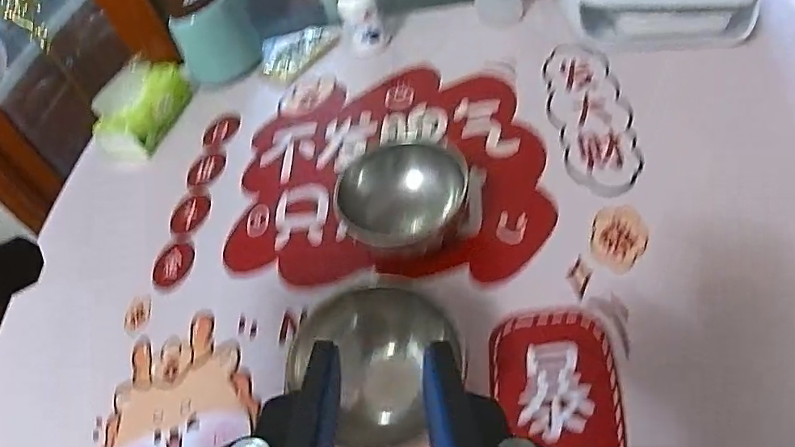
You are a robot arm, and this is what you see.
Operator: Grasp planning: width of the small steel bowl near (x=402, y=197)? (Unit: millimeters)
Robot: About 111 mm.
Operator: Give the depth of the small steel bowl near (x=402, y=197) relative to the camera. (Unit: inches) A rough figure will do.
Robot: Around 17 in.
